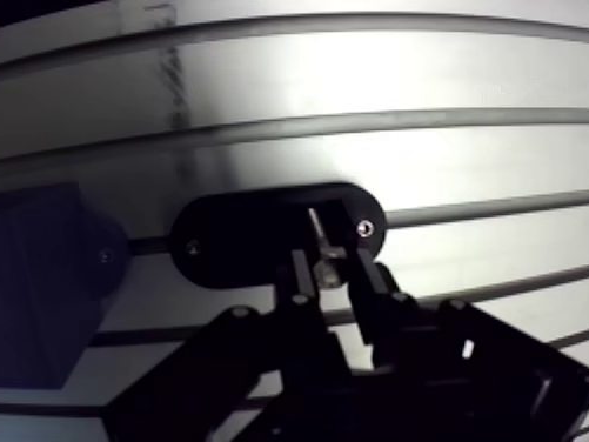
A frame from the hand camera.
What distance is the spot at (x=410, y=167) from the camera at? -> 221 mm.
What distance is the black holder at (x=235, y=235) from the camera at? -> 207 mm.
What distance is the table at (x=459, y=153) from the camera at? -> 222 mm.
